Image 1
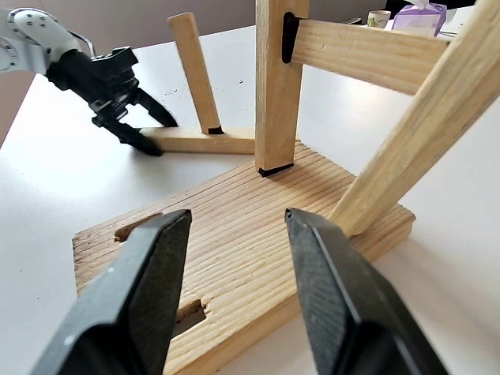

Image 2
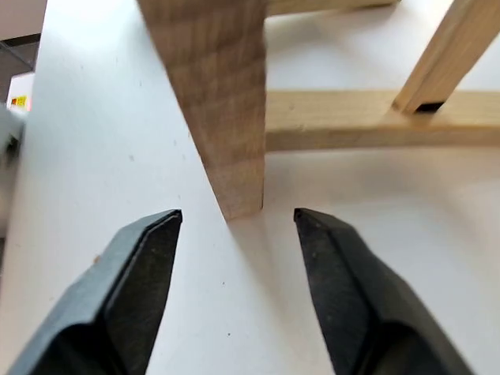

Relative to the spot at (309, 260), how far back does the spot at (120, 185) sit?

63mm.

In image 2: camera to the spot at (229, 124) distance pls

74mm.

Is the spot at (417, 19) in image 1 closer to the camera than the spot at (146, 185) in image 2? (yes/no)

No.

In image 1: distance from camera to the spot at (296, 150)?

249mm.

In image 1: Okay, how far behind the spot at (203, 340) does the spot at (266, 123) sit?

76mm.

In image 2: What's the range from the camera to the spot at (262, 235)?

132mm.

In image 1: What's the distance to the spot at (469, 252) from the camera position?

178mm.

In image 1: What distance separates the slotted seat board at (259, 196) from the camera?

201mm.

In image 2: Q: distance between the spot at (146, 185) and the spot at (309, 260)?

110mm.

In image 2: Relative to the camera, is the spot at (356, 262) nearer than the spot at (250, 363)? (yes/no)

Yes.

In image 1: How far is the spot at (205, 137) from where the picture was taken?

301mm.

